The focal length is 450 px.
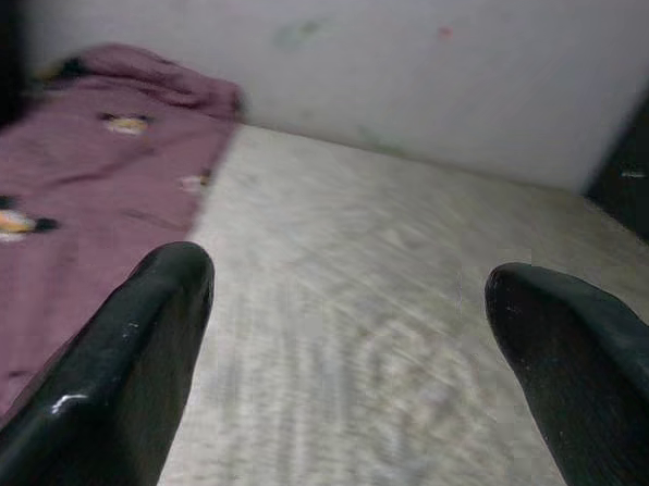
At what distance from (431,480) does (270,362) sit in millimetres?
243

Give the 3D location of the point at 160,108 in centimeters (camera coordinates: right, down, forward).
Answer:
(-42.7, -35.1, 116.1)

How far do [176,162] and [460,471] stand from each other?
30.67 inches

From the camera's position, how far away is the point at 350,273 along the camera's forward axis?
2.665ft

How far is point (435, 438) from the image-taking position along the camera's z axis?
1.817 feet

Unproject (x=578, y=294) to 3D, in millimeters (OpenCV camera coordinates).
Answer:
(44, 9, 77)

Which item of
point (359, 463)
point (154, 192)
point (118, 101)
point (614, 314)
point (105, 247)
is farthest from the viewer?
point (118, 101)

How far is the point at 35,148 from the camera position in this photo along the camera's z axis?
2.840ft

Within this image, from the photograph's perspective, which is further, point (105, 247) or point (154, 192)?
point (154, 192)

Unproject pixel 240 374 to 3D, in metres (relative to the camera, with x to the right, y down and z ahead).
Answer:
(-0.108, 0.169, 0.566)

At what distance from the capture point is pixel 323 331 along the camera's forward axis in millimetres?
671

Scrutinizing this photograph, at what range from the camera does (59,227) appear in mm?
700

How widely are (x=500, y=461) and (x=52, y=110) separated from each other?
1115mm

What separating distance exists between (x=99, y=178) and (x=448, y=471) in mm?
761

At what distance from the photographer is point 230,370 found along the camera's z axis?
0.57 meters

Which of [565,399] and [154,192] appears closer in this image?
[565,399]

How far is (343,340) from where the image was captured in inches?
26.11

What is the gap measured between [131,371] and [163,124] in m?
1.14

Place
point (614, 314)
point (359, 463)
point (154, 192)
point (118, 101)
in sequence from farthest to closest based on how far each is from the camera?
point (118, 101), point (154, 192), point (359, 463), point (614, 314)

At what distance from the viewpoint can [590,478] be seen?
0.07m

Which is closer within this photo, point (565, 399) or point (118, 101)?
point (565, 399)

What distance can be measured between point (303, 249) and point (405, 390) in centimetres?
33.7

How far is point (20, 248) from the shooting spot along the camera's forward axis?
641mm
